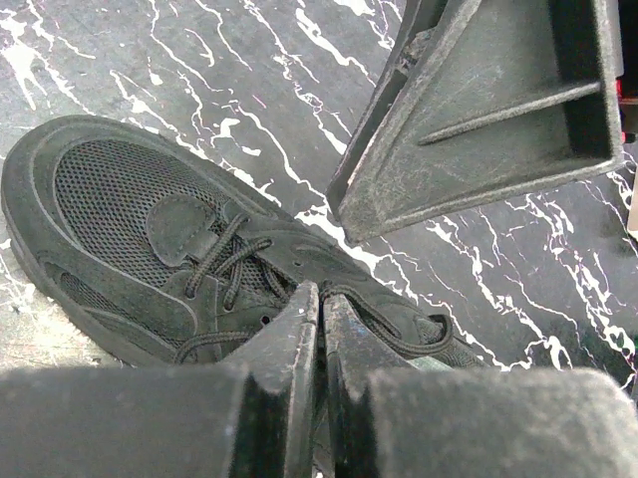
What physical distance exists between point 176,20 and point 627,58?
24.5cm

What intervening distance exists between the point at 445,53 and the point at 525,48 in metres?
0.026

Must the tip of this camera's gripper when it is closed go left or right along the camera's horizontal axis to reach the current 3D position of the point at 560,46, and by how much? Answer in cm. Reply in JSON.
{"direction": "right", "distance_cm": 6.7}

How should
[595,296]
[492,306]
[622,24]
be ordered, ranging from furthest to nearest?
1. [595,296]
2. [492,306]
3. [622,24]

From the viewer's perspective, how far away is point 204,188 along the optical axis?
7.09 inches

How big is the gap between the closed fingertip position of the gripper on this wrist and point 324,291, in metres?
0.015

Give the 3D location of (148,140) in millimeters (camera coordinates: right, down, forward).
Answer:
(-73, -42, 186)

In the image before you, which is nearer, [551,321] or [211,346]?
[211,346]

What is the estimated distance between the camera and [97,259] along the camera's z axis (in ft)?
0.533

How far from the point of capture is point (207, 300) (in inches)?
6.49

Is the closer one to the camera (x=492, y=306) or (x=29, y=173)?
(x=29, y=173)

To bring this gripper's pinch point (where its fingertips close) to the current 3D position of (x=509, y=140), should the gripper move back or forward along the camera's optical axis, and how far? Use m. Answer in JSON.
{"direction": "back", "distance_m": 0.020}

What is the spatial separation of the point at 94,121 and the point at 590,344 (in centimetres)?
40.2

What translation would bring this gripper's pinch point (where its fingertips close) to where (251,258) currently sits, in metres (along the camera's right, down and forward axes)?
(-0.028, -0.011, 0.027)

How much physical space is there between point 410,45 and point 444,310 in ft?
0.672

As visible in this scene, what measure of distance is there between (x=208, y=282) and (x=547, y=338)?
296mm

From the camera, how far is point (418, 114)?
12.4 centimetres

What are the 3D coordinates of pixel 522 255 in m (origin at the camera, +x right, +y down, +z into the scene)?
(0.169, 0.014, 0.353)

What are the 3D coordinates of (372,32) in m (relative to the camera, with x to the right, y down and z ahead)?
(0.042, -0.163, 0.339)

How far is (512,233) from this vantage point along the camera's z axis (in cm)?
35.5

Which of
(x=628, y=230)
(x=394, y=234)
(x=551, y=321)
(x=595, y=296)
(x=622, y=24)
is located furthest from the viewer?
(x=628, y=230)

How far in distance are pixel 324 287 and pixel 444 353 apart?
0.206 ft

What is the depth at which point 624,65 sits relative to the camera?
0.398ft

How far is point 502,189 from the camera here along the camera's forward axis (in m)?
0.129

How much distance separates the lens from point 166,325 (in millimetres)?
167

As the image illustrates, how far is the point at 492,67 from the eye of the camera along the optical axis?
12.1cm

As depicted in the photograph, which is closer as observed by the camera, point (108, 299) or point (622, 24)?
point (622, 24)
